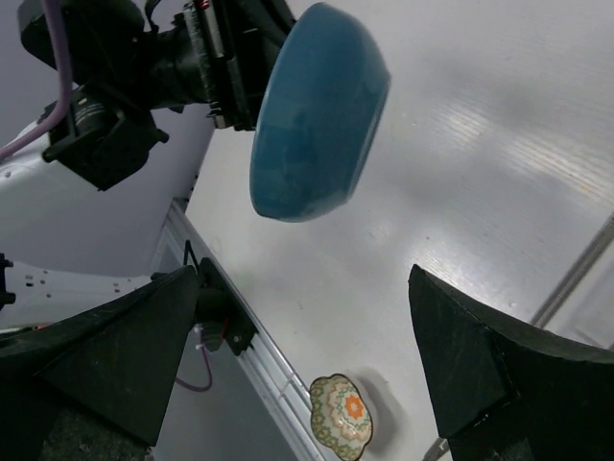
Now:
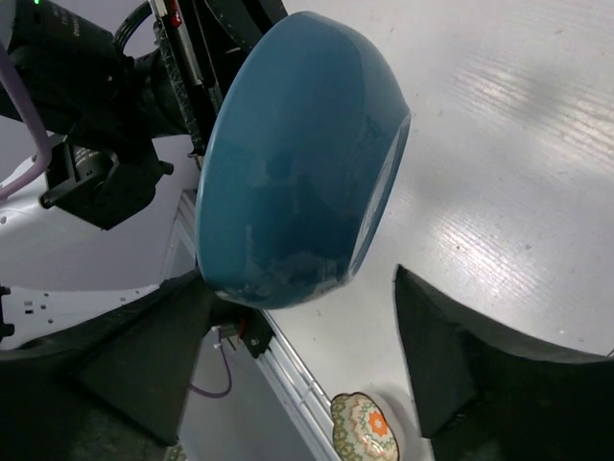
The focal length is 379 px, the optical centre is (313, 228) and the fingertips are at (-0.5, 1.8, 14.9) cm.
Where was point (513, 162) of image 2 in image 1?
[475, 164]
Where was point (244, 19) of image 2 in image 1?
[259, 7]
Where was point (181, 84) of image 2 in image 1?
[205, 55]
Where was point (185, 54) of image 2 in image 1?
[210, 31]
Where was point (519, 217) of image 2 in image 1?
[479, 209]
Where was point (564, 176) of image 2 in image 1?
[518, 175]
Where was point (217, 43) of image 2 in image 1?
[237, 24]
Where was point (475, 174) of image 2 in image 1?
[443, 174]
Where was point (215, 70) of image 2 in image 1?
[234, 46]
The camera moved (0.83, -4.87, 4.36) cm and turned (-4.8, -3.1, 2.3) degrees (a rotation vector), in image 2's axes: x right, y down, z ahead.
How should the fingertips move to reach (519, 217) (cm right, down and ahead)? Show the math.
Match in image 1: (479, 209)
Lens distortion: small
Corrected for the turn = (479, 209) rotated by (4.8, 3.1, -2.3) degrees = (504, 169)
Parallax in y = 169 - 217 = -48 px
Pixels from centre = 169 - 228 = -59 px
Depth = (focal length * move down - pixels from centre * move ahead) / parallax = (379 * (-4.87) - (-59) * 4.36) / (-48) = (-1845.73 - (-257.24)) / (-48) = -1588.49 / (-48) = 33.1 cm
Right of the camera ≈ 18.2 cm
Down from the camera ≈ -1.0 cm
Offset = (right, down, depth) - fingertips = (18.2, -1.0, 33.1) - (-0.5, 1.8, 14.9) = (18.7, -2.8, 18.2) cm
Is that point where the fingertips would close? no
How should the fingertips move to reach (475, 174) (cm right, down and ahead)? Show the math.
Match in image 1: (443, 174)
Lens distortion: small
Corrected for the turn = (443, 174) rotated by (4.8, 3.1, -2.3) degrees = (466, 134)
Parallax in y = 134 - 174 = -40 px
Pixels from centre = 134 - 228 = -94 px
Depth = (focal length * move down - pixels from centre * move ahead) / parallax = (379 * (-4.87) - (-94) * 4.36) / (-40) = (-1845.73 - (-409.84)) / (-40) = -1435.89 / (-40) = 35.9 cm
Right of the camera = (x - centre x) * depth / focal length = (475 - 313) * 35.9 / 379 = 15.3 cm
Down from the camera = (y - centre y) * depth / focal length = (174 - 228) * 35.9 / 379 = -5.1 cm
Offset = (right, down, depth) - fingertips = (15.3, -5.1, 35.9) - (-0.5, 1.8, 14.9) = (15.8, -6.9, 21.0) cm
Is that point where the fingertips would close? no
